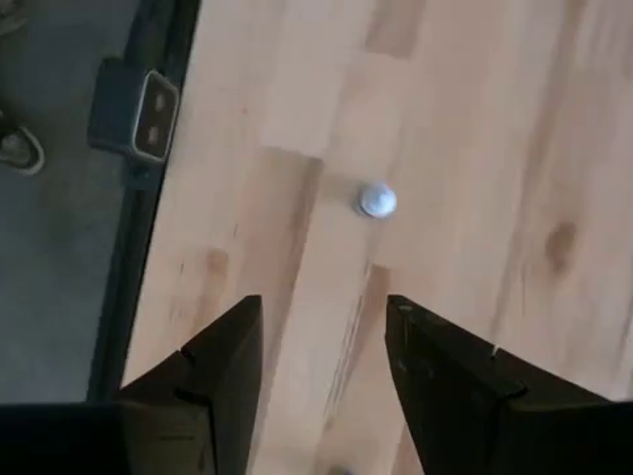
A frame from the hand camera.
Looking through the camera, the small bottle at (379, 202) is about 22.7 cm away.
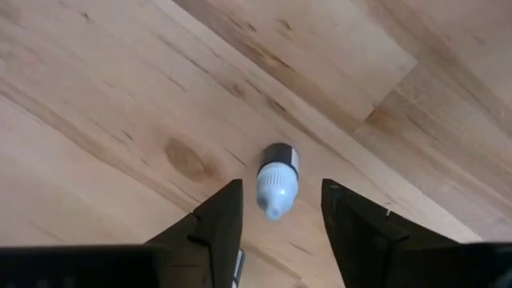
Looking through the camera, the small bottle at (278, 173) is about 10.4 cm away.
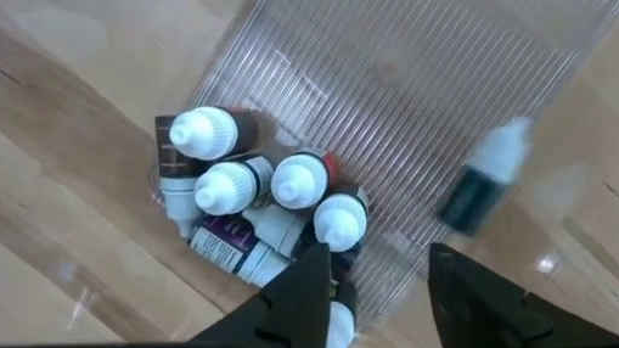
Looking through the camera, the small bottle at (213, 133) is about 12.8 cm away.
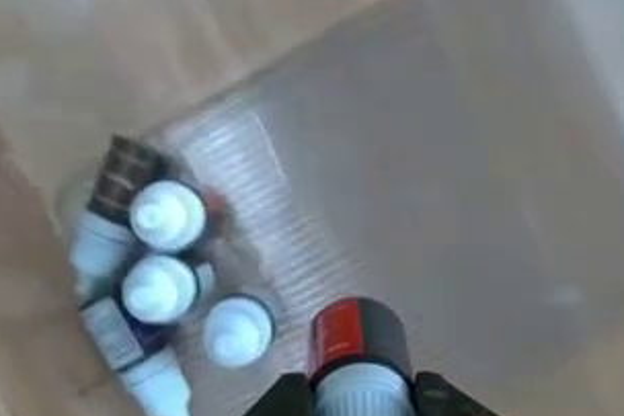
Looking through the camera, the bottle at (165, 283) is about 17.7 cm away.
